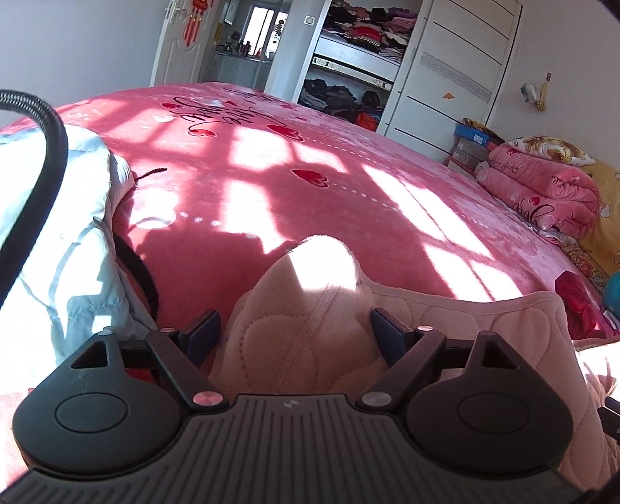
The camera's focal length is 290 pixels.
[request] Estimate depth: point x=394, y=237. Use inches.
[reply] Roughly 13.8 inches.
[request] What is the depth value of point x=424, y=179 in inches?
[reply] Estimated at 28.0 inches.
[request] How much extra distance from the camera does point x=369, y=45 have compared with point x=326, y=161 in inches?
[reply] Depth difference is 51.6 inches.
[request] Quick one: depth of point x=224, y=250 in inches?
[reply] The depth is 8.8 inches.
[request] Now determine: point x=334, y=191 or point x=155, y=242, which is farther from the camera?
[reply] My answer is point x=334, y=191.
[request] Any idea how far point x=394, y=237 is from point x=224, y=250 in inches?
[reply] I'd say 8.7 inches.
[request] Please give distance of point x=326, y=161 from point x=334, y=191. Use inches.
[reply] It comes to 5.5 inches.
